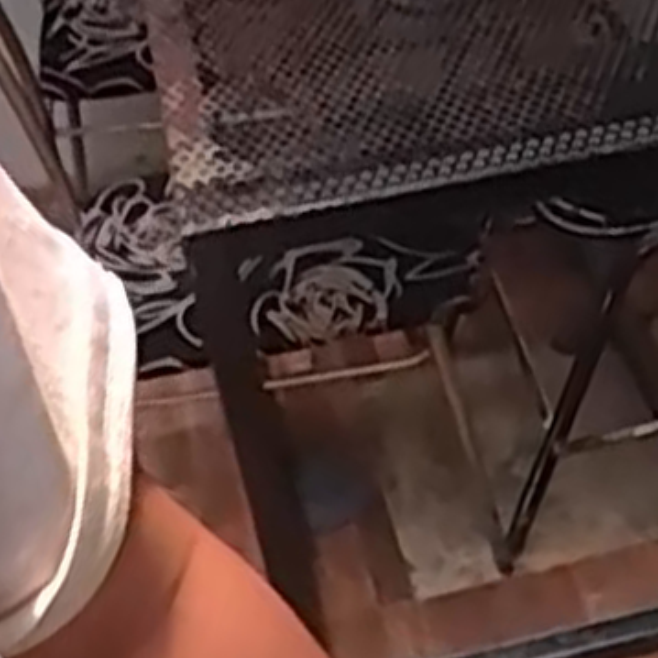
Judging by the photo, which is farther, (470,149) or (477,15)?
(477,15)

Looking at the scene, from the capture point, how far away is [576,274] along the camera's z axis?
1789mm

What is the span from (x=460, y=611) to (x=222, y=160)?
2.480ft

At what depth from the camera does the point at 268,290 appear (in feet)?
4.660

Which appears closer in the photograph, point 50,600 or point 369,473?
point 50,600

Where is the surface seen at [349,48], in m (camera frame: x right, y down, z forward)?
(0.028, -0.373, 1.788)

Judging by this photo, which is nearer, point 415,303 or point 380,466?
point 415,303

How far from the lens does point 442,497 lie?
5.882 feet

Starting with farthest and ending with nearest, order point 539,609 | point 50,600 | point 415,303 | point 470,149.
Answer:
point 539,609 → point 415,303 → point 470,149 → point 50,600

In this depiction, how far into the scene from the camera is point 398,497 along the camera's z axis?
1.738 meters

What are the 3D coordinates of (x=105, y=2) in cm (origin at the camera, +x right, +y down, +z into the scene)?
(-31.0, -45.7, 191.7)

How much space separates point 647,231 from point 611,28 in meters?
0.380

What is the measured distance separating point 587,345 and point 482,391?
0.515 ft

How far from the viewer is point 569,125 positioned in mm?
1079

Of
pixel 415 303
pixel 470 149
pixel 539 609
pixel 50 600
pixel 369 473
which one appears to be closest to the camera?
pixel 50 600

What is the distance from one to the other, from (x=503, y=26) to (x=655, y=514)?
675 mm

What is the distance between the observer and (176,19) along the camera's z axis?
1.278m

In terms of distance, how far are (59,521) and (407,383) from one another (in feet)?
4.799

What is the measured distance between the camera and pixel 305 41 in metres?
1.705

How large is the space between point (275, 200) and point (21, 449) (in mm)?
727

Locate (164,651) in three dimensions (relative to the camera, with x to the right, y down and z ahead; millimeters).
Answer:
(-48, 95, 397)

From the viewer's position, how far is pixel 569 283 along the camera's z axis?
179.4 cm

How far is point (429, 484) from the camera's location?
1.820m
